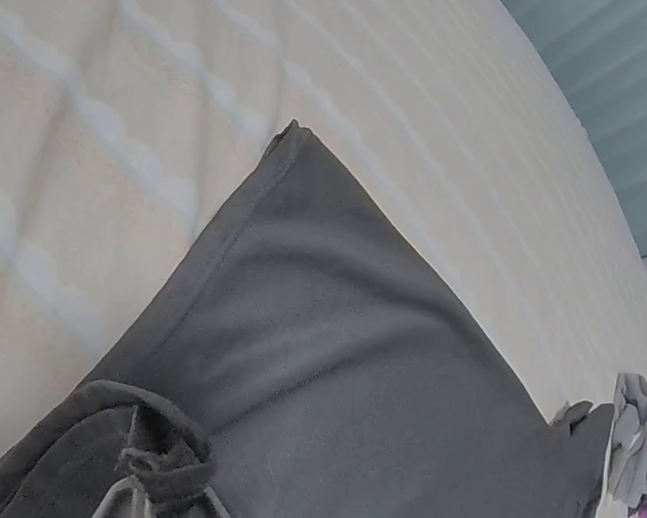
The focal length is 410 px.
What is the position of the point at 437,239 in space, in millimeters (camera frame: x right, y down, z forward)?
(94, -16, 355)

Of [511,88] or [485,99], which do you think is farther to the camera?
[511,88]

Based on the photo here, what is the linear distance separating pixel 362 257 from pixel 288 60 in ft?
0.51

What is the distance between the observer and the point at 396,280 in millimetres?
285

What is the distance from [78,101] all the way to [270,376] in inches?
6.70

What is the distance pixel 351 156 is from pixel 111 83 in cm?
17.4

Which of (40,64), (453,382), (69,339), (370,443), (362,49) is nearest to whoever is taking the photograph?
(69,339)

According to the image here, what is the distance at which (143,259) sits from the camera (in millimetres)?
178

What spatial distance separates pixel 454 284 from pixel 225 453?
0.796 ft

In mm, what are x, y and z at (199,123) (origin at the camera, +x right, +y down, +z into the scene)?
(-66, -78, 223)

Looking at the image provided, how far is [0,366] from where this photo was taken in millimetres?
123

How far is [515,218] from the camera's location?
49.1cm

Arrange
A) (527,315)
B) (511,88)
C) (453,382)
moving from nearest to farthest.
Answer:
(453,382) → (527,315) → (511,88)

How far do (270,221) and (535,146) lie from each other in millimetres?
594

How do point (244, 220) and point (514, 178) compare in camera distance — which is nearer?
point (244, 220)

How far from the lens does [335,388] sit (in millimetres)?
232

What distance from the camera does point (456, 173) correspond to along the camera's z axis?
418mm

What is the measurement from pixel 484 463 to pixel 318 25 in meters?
0.38

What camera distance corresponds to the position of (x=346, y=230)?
262mm

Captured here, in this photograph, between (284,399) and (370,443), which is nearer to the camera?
(284,399)

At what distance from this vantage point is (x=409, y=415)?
0.27 metres

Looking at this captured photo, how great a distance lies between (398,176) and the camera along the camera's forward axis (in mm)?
342

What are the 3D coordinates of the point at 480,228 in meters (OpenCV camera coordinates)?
(0.153, -0.029, 0.417)
